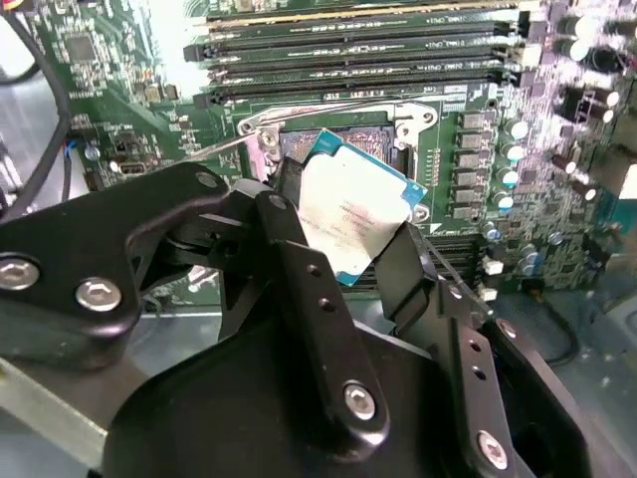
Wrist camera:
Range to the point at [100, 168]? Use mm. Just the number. 221
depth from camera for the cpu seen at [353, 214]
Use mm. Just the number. 153
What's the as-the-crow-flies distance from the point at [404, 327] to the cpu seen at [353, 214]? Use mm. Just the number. 49
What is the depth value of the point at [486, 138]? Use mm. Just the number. 206
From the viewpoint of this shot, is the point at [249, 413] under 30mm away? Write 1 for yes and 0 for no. 0
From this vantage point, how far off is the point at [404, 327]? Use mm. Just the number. 124
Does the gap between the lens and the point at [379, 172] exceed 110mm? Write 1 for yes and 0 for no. 1
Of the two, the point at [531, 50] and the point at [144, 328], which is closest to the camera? point at [531, 50]
